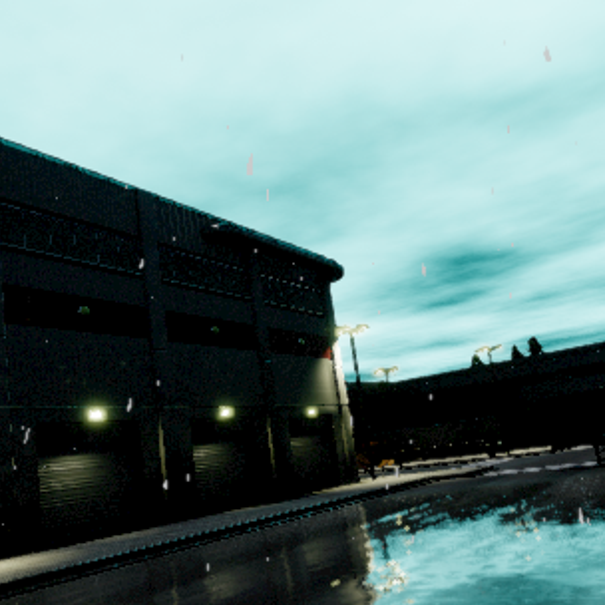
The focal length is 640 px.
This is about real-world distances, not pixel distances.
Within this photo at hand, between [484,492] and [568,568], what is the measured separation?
1549cm

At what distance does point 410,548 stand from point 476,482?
18.3 metres

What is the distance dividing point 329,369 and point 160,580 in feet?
90.0

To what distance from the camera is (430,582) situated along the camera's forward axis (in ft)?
33.1

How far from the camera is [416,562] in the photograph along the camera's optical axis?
11934 mm

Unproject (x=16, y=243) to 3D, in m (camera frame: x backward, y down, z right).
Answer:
(-23.18, -2.07, -10.63)

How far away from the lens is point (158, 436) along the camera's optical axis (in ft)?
86.8

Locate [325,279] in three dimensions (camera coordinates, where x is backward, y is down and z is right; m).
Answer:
(-42.42, -1.29, 1.36)

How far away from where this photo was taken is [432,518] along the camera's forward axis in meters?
18.5

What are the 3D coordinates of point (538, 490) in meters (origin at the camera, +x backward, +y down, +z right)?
(-22.94, 6.86, 8.39)

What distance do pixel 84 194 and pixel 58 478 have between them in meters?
11.7

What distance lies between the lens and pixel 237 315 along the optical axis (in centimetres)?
3352

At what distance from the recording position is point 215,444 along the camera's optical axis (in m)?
29.9

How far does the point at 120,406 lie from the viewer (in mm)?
24790

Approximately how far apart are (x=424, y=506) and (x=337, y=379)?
18444mm

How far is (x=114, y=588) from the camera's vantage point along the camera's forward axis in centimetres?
1305

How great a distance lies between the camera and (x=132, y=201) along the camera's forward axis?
94.8 feet
